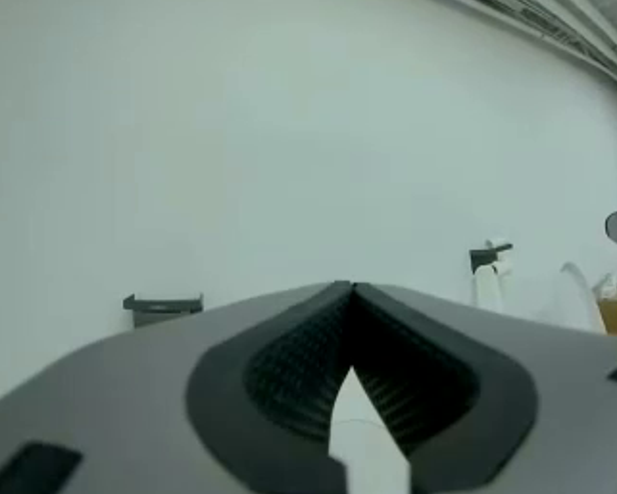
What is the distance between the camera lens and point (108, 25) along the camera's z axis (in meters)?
0.666

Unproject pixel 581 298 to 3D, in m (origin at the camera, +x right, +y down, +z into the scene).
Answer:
(1.173, 0.330, 1.013)

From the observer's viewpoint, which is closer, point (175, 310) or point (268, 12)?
point (175, 310)

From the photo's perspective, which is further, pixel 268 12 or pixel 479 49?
pixel 479 49

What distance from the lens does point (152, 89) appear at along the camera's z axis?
73.0 centimetres

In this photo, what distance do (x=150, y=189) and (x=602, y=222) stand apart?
8.683 ft

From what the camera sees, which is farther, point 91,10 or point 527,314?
point 527,314

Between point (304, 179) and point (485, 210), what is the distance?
813mm

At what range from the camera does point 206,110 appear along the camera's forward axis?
2.569 ft

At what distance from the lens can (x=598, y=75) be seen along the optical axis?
6.158 ft

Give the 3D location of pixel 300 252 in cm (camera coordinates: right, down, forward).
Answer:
(-2.3, 1.8, 87.1)

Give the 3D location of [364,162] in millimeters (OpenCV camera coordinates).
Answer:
(188, -282, 939)

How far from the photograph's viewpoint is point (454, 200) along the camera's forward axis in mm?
1061

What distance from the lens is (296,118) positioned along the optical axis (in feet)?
2.846

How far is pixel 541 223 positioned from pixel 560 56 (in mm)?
1797

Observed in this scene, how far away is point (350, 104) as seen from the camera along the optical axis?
3.041ft

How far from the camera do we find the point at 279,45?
84.4 cm

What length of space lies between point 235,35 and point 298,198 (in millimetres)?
608

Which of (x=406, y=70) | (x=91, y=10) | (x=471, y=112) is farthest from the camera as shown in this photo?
(x=471, y=112)

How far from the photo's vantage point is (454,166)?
1.068 metres

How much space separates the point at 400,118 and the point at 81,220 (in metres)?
1.103

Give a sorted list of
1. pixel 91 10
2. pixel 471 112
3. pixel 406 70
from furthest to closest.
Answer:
pixel 471 112, pixel 406 70, pixel 91 10

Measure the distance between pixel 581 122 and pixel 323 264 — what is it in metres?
2.382
